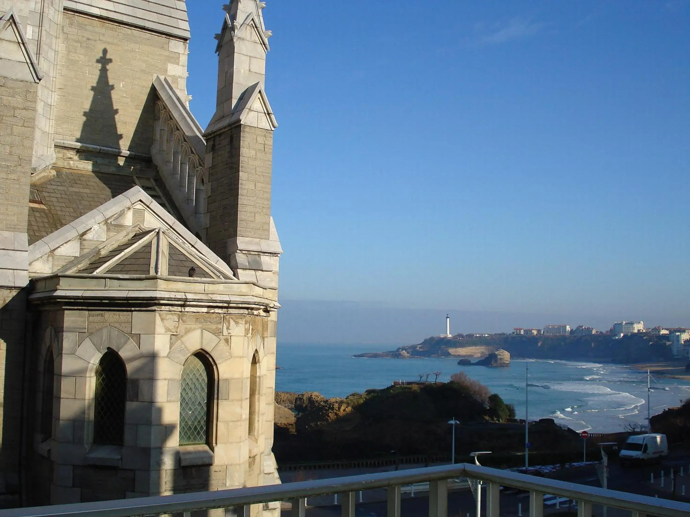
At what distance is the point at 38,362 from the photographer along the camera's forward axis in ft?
37.6

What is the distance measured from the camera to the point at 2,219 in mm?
11422

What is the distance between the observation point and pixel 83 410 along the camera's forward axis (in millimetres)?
10672

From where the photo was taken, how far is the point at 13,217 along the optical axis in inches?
453

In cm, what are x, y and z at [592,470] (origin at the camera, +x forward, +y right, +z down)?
(5753, 2001, 1717)

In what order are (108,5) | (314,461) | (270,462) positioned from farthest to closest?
1. (314,461)
2. (108,5)
3. (270,462)

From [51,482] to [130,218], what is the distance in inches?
182

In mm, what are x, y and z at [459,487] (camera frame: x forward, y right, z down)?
(43438, 7018, 14014)

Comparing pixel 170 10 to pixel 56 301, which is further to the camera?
pixel 170 10

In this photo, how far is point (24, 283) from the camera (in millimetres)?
11484

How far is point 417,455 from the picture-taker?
239ft

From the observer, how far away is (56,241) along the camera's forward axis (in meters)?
12.0

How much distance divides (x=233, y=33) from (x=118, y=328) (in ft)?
22.8

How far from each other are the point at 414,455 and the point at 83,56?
6719 centimetres

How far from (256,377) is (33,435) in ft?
12.2

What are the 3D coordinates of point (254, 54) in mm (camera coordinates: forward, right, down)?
(14719, -1865, -4231)

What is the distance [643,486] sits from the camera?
4712 centimetres

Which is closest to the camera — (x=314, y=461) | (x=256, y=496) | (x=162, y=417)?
(x=256, y=496)

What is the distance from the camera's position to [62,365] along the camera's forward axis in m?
10.7

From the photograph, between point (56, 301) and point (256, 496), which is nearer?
point (256, 496)

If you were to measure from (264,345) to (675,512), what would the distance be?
10.2 meters

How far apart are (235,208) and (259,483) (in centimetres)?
518

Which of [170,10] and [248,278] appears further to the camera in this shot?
[170,10]
